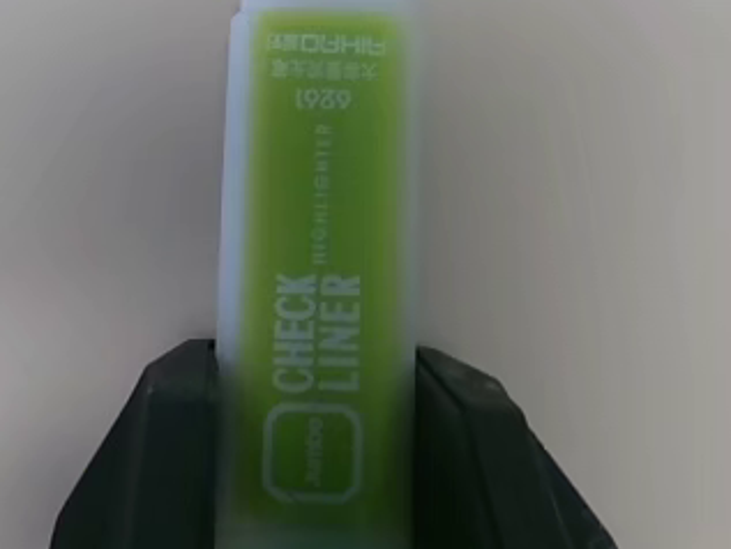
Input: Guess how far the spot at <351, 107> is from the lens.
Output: ~11.3 centimeters
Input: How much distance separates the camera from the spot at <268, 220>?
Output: ~11.0 centimeters
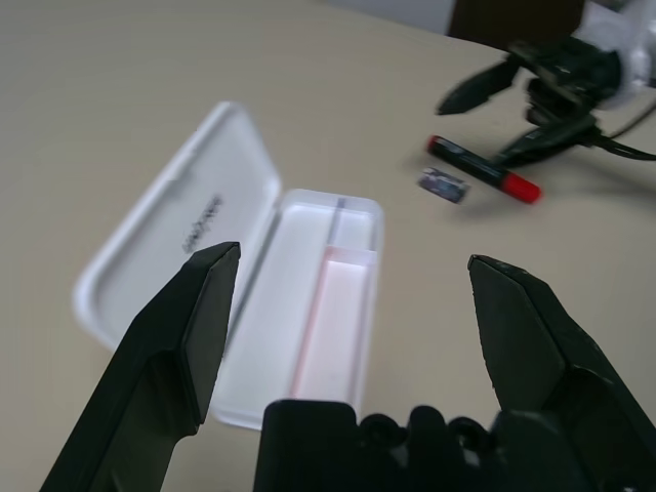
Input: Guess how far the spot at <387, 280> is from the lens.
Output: ~29.9 centimeters
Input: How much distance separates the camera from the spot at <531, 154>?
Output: ~30.1 centimeters
